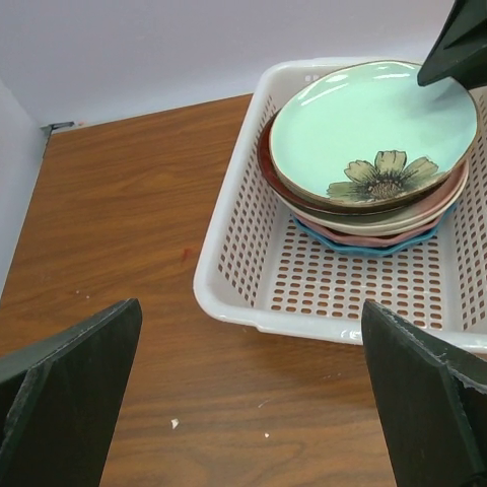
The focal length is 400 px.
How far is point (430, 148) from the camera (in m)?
0.383
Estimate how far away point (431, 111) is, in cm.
39.7
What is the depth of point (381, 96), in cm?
43.0
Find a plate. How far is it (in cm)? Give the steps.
Position in the image: (367, 137)
Opposite edges: (271, 134), (476, 134)
Size in the image = 476 - 271 = 205 px
Real size ≈ 19.5 cm
Distance = focal length × real size / size in the image = 400 × 19.5 / 205 = 38.0 cm
